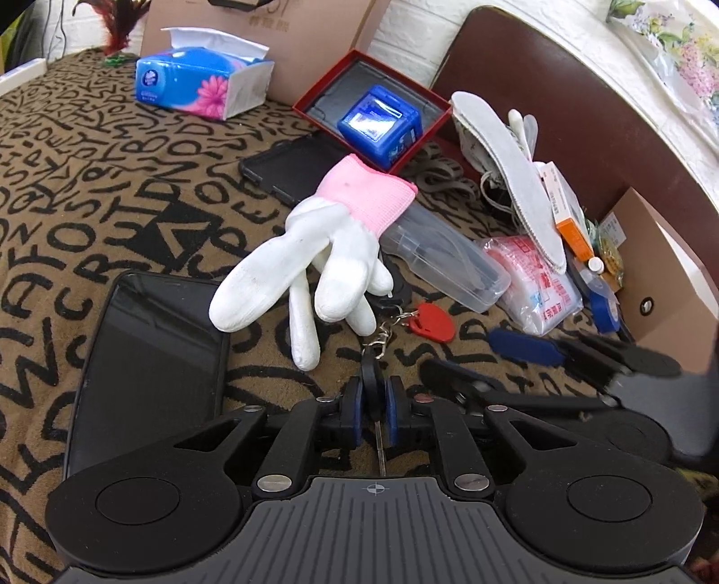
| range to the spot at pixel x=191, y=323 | 149 mm. |
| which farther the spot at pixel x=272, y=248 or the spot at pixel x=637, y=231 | The spot at pixel x=637, y=231. |
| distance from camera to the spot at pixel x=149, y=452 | 62 mm. |
